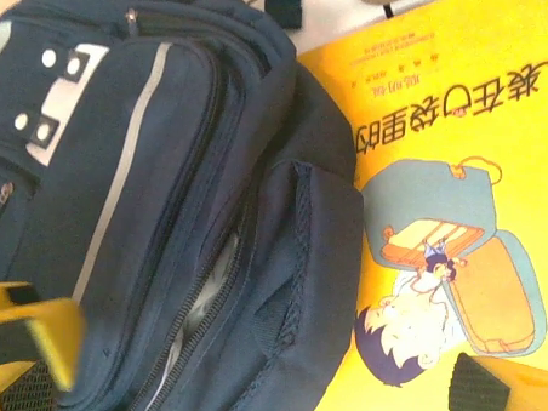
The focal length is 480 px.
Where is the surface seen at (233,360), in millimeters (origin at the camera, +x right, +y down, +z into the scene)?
(-18, 70, 215)

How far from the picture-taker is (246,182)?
0.23m

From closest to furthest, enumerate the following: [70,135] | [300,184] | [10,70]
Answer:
[300,184]
[70,135]
[10,70]

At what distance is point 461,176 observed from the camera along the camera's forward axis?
0.24 meters

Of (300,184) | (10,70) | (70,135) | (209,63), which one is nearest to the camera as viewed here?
(300,184)

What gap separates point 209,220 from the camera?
23.4 cm

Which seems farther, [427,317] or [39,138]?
[39,138]

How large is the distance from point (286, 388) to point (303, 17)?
23.2cm

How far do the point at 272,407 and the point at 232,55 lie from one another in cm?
18.6

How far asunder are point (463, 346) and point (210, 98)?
17.5cm

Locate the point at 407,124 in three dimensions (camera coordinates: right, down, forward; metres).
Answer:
(0.071, -0.044, 0.262)

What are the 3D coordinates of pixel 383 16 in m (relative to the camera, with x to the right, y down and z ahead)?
(0.064, -0.111, 0.286)

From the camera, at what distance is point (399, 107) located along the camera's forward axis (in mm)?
267

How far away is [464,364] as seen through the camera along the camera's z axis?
0.09 meters

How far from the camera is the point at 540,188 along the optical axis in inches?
8.77

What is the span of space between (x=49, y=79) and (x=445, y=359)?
336 mm

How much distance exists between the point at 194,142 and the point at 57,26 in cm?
20.9

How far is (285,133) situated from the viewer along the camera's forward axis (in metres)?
0.24

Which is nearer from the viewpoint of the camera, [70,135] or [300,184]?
[300,184]

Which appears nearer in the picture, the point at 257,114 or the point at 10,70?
the point at 257,114

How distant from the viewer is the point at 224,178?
0.23m

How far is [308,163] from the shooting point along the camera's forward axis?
0.732ft

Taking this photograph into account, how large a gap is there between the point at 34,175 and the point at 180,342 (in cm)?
20.7
